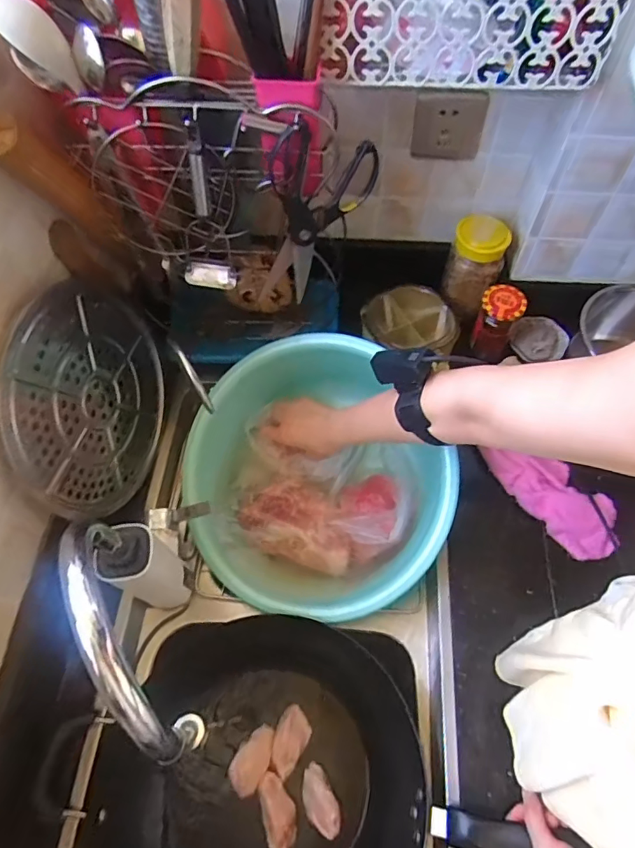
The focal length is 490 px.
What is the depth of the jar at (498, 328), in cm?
78.5
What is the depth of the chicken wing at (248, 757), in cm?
61.2
